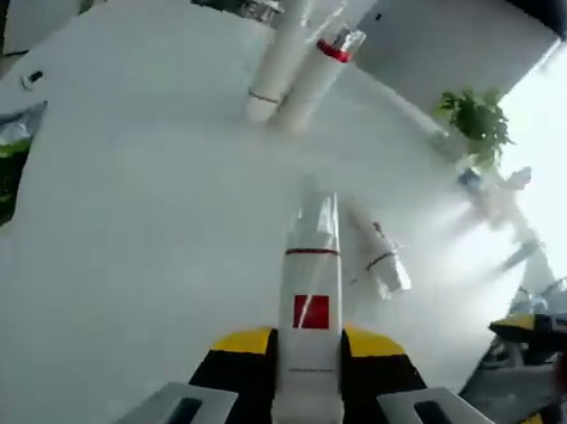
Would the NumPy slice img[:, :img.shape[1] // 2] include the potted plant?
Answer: no
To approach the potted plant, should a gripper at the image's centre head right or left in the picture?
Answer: right
